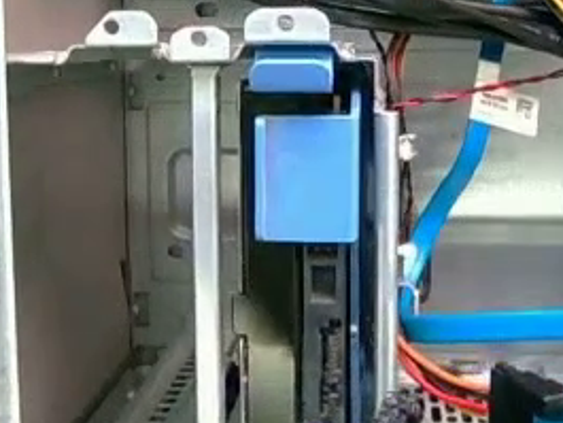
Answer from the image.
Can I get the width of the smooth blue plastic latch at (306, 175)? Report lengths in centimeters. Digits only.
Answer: 2
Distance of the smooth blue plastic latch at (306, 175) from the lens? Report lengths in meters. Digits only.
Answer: 0.17
